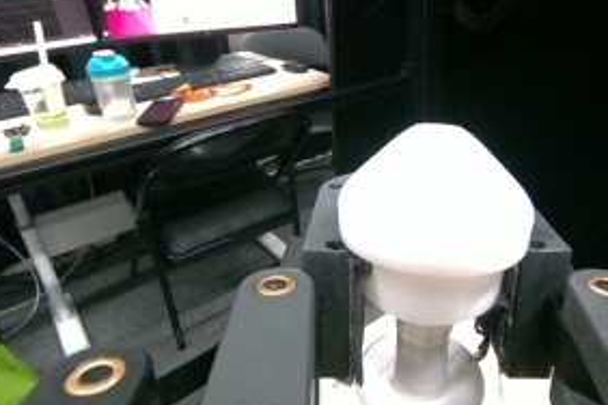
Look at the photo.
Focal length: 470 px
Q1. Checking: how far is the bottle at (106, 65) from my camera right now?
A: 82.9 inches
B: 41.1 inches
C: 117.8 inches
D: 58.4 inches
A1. B

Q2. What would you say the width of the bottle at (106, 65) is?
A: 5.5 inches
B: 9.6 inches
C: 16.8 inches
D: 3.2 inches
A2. D

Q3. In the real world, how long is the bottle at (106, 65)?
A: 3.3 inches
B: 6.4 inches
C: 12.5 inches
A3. B

